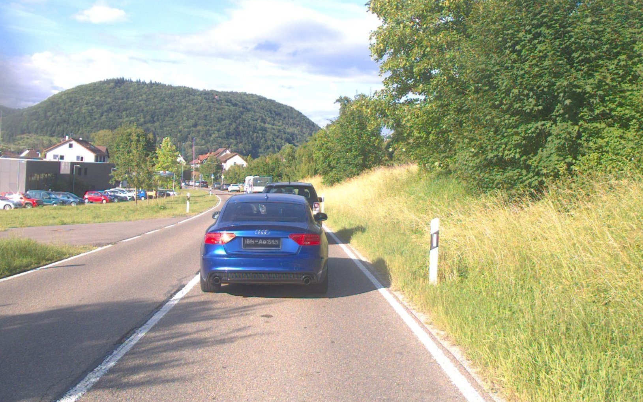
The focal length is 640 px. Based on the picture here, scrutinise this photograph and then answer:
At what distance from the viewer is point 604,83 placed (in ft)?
53.9

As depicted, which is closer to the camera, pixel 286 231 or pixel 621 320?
pixel 621 320

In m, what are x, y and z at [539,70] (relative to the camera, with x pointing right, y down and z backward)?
(5.55, -3.18, -16.21)

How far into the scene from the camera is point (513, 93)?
1653cm

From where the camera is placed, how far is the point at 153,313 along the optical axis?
7.62m

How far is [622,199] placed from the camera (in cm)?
1146

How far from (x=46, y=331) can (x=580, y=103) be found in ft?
47.6

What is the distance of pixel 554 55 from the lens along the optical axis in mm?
16264

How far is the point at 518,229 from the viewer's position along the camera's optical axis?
11.4 m

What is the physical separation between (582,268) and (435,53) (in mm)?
15722

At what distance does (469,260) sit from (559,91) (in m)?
7.04

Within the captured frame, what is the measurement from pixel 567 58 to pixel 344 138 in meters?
40.1

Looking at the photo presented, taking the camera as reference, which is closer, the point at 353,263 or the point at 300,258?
the point at 300,258

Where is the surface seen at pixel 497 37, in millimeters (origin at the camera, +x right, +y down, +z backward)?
(4843, -4293, -17510)

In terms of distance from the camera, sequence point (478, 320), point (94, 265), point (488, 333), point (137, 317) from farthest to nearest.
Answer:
point (94, 265)
point (137, 317)
point (478, 320)
point (488, 333)

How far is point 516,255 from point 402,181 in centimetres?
2576

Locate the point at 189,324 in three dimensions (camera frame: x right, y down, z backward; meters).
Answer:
(-1.49, 1.33, -7.24)

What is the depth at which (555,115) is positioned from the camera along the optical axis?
57.0 ft

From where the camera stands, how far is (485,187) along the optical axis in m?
20.8

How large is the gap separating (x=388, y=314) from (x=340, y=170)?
56924 millimetres

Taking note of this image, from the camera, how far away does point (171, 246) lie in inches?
630

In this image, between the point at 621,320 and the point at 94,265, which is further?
the point at 94,265

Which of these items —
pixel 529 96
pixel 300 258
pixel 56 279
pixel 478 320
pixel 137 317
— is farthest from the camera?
pixel 529 96
